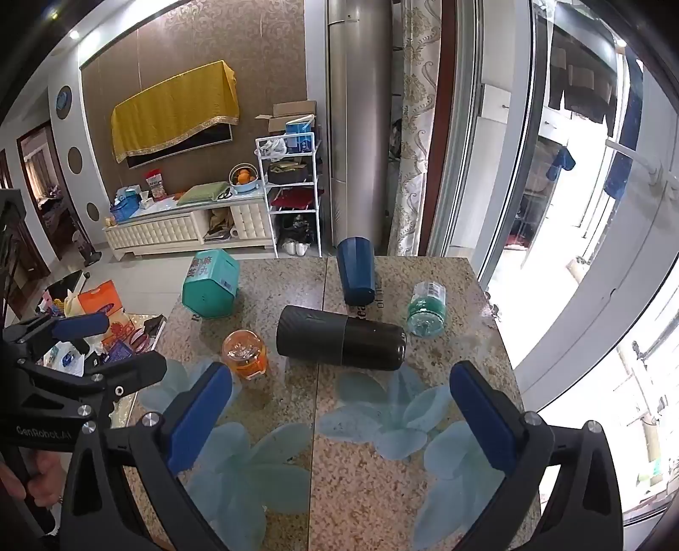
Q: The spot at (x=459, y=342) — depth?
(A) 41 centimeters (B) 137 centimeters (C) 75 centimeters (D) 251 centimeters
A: (A)
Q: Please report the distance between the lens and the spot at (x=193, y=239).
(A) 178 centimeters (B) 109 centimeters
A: (A)
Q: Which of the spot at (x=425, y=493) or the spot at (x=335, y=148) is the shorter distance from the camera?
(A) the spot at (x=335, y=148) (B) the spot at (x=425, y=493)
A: (B)
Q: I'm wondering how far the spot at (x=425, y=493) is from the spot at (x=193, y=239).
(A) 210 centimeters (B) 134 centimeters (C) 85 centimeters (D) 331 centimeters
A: (A)
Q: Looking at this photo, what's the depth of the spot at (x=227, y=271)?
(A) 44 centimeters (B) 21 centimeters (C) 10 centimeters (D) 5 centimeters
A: (A)
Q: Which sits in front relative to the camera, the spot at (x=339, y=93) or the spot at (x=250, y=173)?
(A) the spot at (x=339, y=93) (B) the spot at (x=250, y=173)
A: (A)
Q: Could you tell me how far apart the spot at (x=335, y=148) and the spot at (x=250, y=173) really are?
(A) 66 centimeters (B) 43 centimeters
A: (A)
